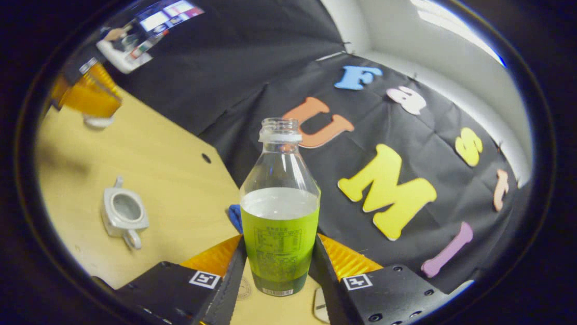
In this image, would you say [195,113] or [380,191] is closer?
[380,191]

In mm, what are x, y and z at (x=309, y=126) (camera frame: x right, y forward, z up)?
(105, 802, 200)

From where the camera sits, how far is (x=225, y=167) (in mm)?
816

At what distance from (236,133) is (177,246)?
784mm

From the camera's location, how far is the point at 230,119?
95.7cm

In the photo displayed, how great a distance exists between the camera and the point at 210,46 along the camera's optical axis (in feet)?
2.301

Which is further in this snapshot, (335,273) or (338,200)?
(338,200)

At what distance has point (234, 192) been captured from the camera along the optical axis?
0.668m

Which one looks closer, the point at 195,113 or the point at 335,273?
the point at 335,273

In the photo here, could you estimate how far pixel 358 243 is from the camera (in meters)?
0.502

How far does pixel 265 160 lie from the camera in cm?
11.7

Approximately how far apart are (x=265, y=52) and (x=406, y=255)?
1.412 meters

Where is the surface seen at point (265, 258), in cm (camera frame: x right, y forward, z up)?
(-1.7, 10.8, -8.5)

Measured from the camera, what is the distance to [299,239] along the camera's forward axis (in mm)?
107

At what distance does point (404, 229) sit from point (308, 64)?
4.399ft

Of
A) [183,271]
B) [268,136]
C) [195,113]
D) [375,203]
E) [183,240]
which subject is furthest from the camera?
[195,113]

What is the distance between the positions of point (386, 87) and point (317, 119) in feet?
1.948

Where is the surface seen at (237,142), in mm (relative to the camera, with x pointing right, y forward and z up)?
(-274, 862, 123)

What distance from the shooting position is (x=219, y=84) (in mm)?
817

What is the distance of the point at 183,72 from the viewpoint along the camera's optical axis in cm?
68.8

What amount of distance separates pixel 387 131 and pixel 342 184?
1.306ft

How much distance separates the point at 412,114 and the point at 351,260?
1000mm

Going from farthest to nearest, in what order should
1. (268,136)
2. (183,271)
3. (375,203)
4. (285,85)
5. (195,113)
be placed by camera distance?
1. (285,85)
2. (195,113)
3. (375,203)
4. (268,136)
5. (183,271)
